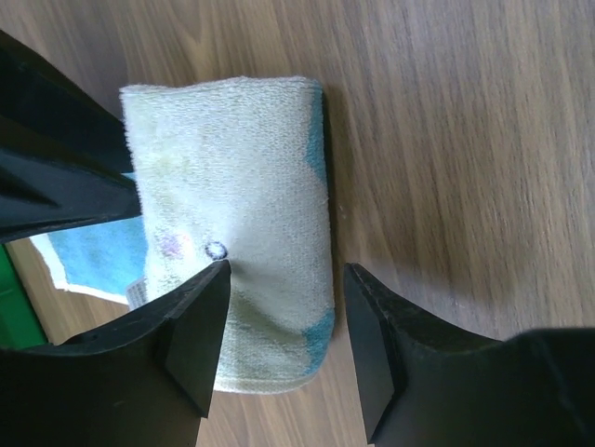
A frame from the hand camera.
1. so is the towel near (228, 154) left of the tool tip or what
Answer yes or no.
yes
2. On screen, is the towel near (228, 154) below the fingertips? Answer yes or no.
no
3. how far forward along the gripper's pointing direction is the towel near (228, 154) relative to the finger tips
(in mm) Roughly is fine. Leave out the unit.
28
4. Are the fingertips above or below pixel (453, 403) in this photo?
above
